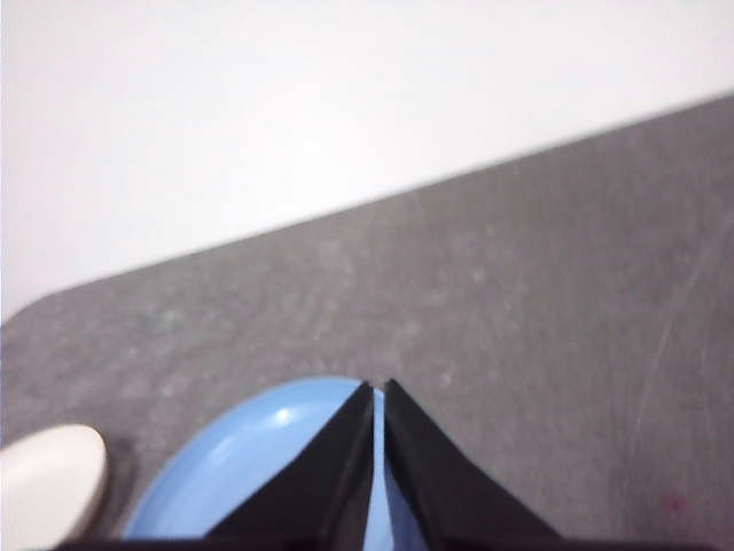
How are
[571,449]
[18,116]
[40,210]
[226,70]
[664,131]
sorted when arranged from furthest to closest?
1. [40,210]
2. [18,116]
3. [226,70]
4. [664,131]
5. [571,449]

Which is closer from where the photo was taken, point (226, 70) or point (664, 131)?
point (664, 131)

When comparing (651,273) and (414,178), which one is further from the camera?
(414,178)

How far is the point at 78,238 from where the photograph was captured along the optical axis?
34.45 inches

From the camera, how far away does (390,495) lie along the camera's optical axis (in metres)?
0.11

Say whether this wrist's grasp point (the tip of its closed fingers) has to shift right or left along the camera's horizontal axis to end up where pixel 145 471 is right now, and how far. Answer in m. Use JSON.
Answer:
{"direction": "left", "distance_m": 0.191}

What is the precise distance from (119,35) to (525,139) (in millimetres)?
563

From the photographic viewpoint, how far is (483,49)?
0.66 m

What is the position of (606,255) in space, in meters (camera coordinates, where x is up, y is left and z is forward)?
(0.016, -0.201, 0.453)

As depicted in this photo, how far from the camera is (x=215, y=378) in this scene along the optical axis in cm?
51.1

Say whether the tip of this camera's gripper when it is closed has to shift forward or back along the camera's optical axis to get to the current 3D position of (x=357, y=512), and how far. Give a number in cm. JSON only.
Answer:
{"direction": "back", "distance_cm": 3.0}

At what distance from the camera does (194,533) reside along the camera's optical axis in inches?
13.30

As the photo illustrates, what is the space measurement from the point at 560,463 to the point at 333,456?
253mm

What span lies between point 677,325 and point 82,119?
800 mm

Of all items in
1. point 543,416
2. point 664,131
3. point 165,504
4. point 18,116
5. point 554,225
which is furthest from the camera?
point 18,116

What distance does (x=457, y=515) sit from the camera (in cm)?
7.0

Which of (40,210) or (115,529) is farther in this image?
(40,210)

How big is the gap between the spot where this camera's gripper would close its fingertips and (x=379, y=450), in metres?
0.23

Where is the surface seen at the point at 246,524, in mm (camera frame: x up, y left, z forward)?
(-33, 17, 69)

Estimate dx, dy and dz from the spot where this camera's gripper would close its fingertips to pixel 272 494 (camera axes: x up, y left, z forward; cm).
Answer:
(-0.3, 1.6, -4.7)

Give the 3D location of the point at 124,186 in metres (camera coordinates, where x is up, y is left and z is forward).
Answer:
(0.137, 0.394, 0.814)

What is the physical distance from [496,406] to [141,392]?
1.235ft

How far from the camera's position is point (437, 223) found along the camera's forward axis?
0.64 metres

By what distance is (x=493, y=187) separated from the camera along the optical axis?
66.4 centimetres

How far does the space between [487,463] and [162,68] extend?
666mm

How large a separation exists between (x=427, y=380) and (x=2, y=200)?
32.19 inches

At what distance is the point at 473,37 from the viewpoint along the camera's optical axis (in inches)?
25.57
